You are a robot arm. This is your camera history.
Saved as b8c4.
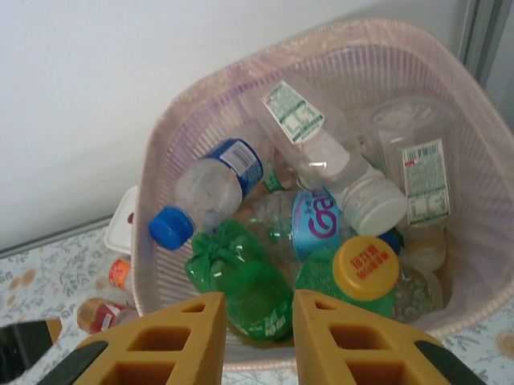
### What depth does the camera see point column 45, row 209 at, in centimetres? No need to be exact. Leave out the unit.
70

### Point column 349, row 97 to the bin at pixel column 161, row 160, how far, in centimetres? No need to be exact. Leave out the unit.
19

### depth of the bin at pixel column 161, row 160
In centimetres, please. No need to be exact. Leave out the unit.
28

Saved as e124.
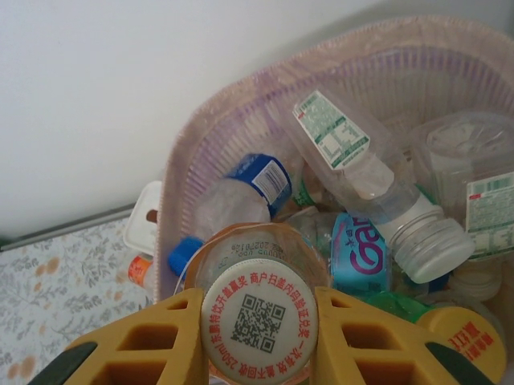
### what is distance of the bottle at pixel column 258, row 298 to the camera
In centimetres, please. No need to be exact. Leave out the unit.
8

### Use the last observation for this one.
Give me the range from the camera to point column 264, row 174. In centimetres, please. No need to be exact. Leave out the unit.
24

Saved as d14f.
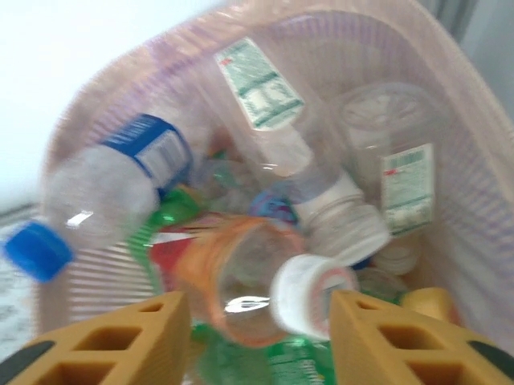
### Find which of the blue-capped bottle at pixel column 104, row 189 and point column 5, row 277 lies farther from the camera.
point column 5, row 277

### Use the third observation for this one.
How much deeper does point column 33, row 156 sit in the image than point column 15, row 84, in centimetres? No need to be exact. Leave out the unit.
13

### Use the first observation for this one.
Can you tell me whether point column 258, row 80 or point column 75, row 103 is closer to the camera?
point column 258, row 80

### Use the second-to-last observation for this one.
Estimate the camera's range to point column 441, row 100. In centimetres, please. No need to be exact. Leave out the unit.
25

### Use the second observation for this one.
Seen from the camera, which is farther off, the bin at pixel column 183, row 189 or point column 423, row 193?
bin at pixel column 183, row 189

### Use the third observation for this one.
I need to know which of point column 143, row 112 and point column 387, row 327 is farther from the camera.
point column 143, row 112

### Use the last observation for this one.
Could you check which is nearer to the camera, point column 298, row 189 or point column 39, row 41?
point column 298, row 189

